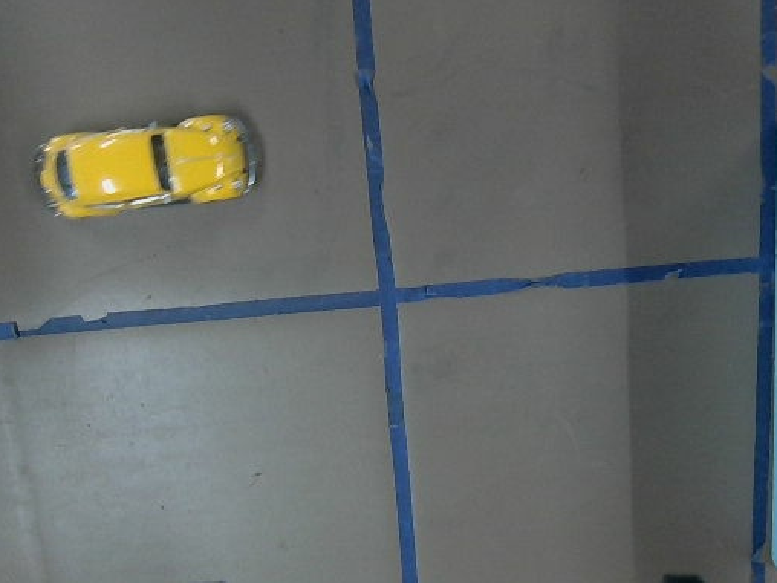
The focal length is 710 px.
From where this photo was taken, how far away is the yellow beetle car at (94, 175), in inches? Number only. 15.9
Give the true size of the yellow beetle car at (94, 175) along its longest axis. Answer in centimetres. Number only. 12.8
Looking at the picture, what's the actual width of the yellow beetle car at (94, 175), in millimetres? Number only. 43
